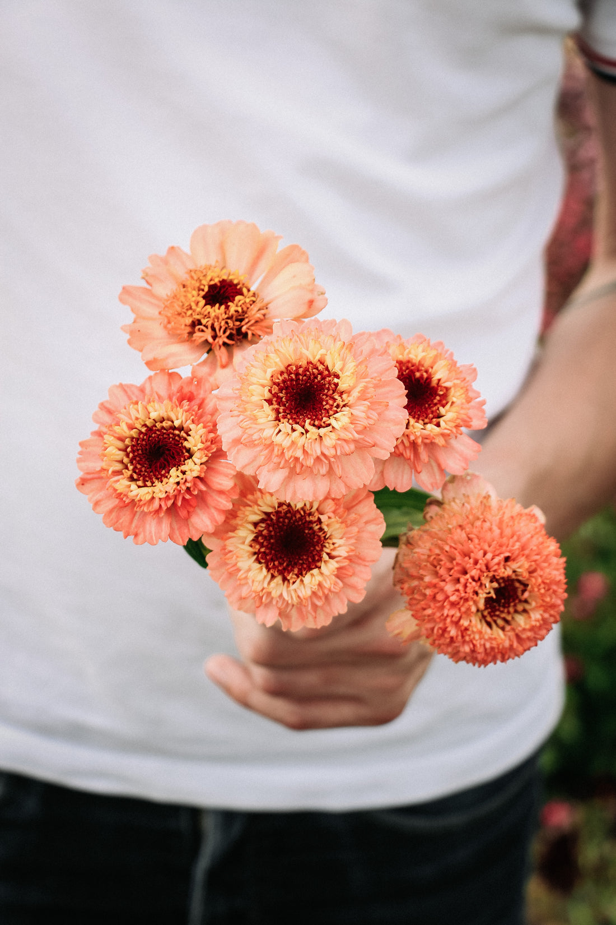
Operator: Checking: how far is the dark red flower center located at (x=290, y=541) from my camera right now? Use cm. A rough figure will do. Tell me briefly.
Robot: Somewhere near 36 cm.
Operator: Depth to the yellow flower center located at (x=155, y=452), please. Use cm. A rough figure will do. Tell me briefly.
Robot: About 35 cm.
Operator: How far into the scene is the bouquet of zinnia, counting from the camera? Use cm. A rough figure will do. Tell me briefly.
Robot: Its depth is about 33 cm.
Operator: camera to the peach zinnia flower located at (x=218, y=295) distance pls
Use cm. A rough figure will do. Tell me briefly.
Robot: That's 37 cm.
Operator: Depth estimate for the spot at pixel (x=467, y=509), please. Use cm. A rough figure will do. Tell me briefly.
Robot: It's about 37 cm away.
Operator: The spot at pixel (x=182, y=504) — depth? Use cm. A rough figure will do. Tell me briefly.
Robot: The depth is 34 cm.
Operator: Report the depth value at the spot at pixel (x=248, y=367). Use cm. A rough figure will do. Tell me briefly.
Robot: About 35 cm from the camera.
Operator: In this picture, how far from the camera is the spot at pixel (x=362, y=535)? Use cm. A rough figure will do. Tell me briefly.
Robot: The depth is 35 cm.
